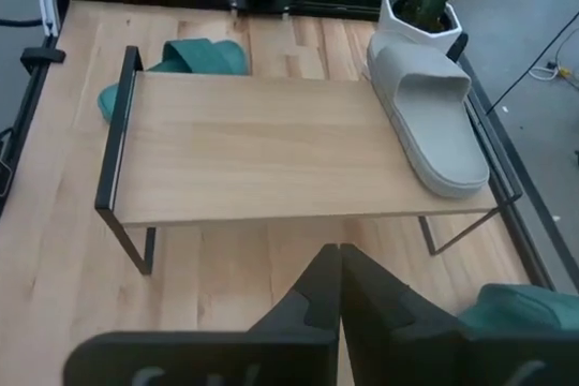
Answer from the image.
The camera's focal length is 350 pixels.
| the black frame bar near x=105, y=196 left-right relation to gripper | left |
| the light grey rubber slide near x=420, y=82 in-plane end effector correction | 121 mm to the right; 37 mm up |
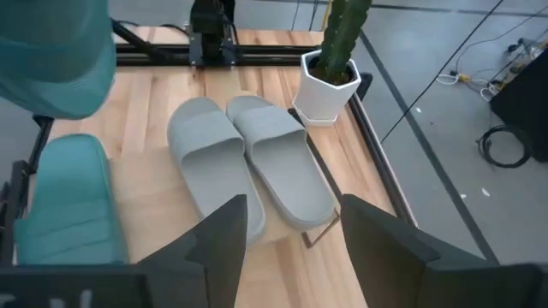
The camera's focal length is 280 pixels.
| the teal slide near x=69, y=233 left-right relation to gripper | left |
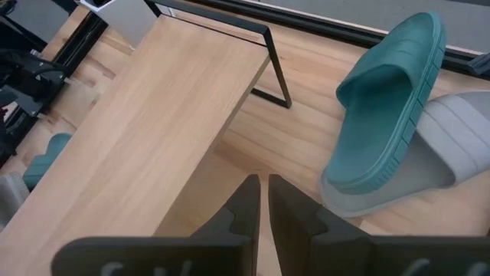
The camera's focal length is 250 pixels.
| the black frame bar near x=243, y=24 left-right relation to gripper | left |
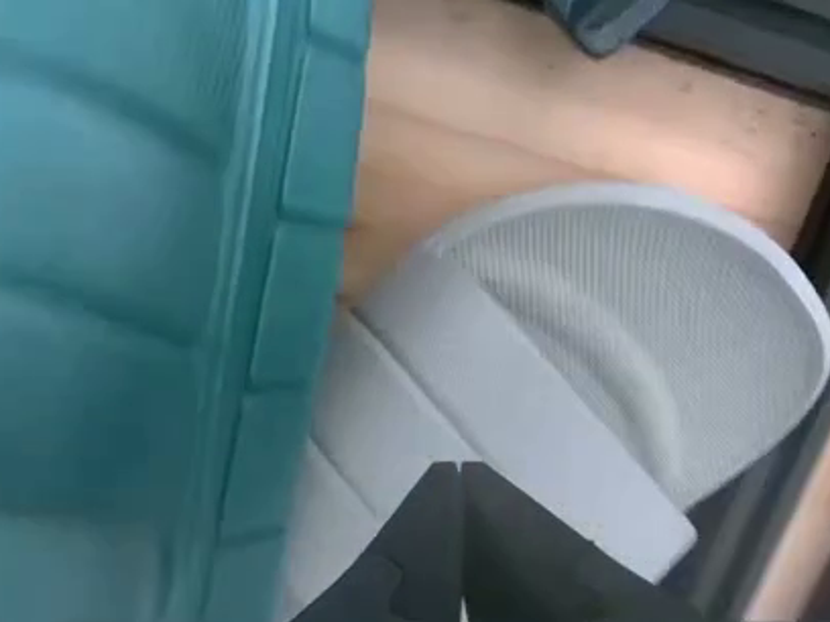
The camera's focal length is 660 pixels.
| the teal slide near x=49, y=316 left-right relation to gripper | left |
